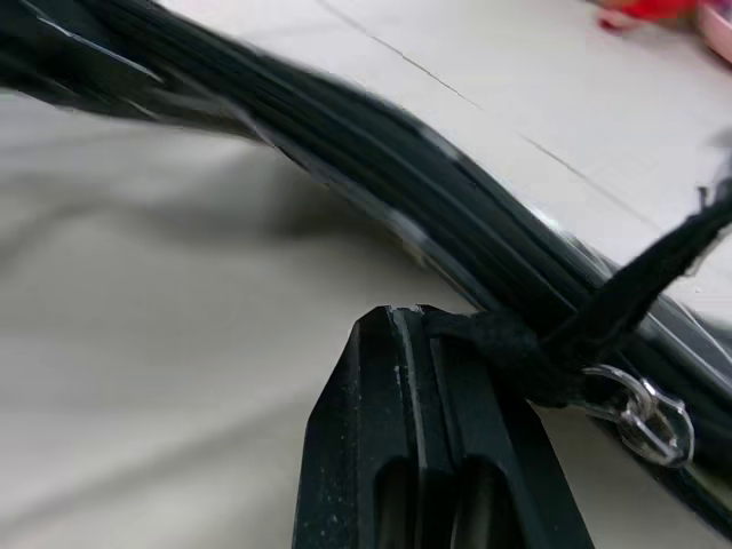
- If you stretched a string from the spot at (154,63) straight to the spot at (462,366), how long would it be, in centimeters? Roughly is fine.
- 10 centimeters
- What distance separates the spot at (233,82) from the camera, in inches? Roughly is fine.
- 4 inches
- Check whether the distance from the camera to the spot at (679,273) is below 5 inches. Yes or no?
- yes
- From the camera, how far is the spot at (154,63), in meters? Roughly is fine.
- 0.11 meters
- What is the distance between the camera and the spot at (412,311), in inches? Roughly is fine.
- 3 inches
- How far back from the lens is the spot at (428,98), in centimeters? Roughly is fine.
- 27 centimeters
